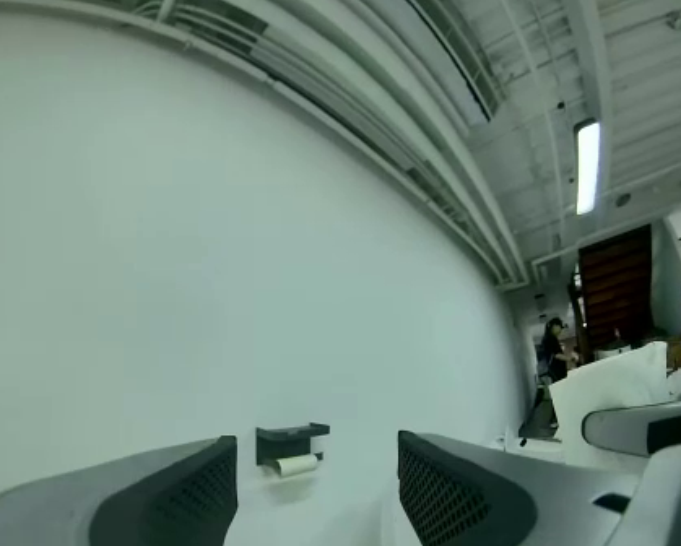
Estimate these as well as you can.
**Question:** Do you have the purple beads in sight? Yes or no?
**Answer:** No

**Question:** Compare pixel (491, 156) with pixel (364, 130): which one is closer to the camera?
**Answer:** Pixel (364, 130)

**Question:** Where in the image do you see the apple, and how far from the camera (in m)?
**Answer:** This image doesn't seem to have an apple in it.

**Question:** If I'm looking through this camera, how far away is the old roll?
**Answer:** 0.45 meters

